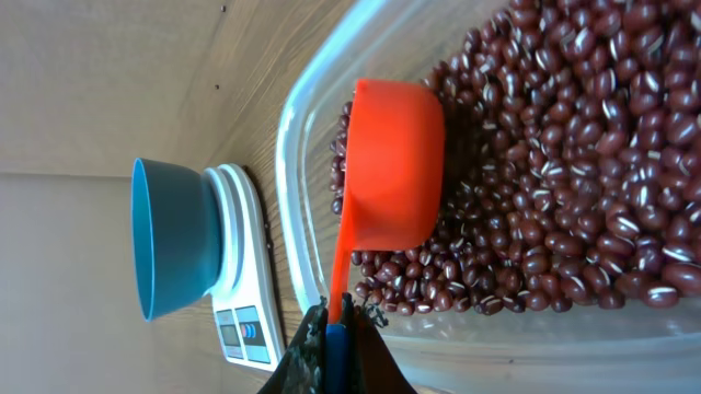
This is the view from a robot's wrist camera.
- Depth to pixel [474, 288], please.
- 12.5 centimetres
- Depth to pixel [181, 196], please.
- 32.7 centimetres
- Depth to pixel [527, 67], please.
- 10.9 centimetres
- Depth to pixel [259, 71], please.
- 36.8 centimetres
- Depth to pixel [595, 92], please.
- 9.9 centimetres
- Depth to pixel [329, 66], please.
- 13.2 centimetres
